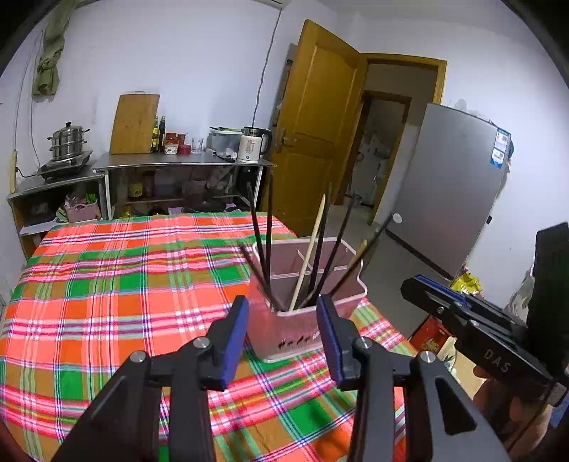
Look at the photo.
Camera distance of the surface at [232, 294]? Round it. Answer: 0.4 meters, roughly.
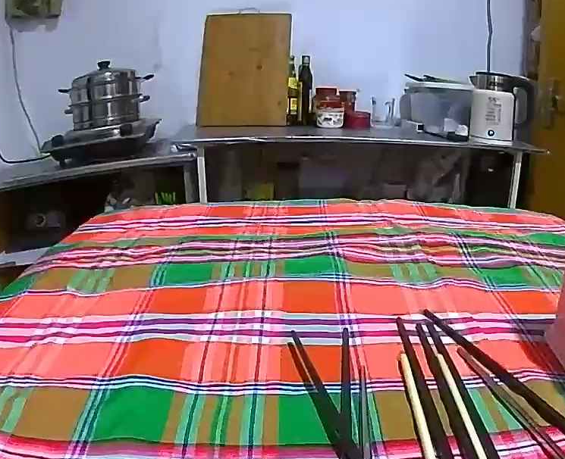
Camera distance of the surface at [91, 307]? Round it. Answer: 0.4 meters, roughly.
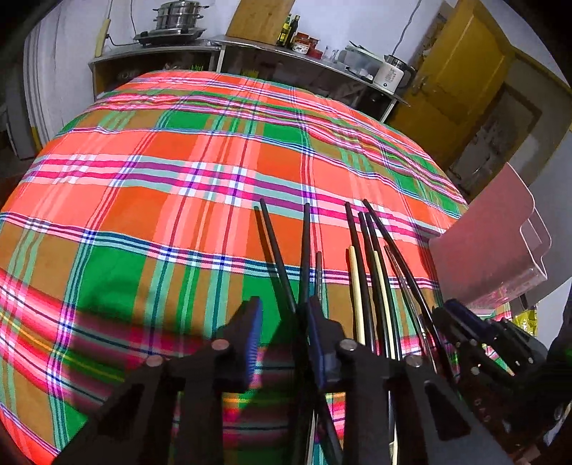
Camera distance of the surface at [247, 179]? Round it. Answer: 0.2 meters, roughly.
